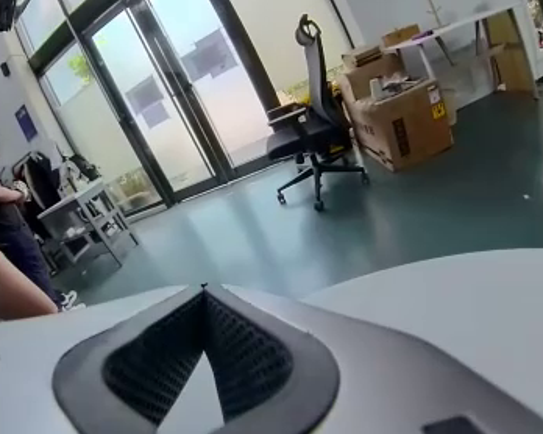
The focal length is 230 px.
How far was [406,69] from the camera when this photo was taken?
1.615m

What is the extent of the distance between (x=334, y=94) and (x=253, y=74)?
2.753ft

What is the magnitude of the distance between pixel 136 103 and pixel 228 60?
1.223 m

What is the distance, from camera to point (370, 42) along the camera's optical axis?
1.785m

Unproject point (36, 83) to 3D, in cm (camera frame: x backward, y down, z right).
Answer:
(-181.9, -174.5, -311.3)

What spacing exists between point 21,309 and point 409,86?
2.063 meters

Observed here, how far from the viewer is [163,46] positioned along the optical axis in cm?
193.1

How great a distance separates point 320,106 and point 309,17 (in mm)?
1299

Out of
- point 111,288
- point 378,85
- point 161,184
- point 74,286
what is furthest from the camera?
point 161,184

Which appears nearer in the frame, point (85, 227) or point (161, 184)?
point (85, 227)

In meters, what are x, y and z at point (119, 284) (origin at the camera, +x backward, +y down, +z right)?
(-1.731, 0.634, -1.236)

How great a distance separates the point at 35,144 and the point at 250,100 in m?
3.000

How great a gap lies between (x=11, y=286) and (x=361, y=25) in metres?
2.628

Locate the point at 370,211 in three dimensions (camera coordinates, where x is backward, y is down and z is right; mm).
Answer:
(-1435, -21, 585)

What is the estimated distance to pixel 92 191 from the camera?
1762mm

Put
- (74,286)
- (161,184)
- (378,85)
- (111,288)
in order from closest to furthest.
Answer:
1. (378,85)
2. (111,288)
3. (74,286)
4. (161,184)

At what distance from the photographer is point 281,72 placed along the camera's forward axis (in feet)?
7.197

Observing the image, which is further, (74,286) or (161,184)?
(161,184)

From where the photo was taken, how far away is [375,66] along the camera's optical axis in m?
1.633

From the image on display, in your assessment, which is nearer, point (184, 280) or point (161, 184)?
point (184, 280)

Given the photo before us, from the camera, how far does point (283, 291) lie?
47.07 inches

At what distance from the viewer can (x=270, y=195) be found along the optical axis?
2.108 metres

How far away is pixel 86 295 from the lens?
5.637 ft
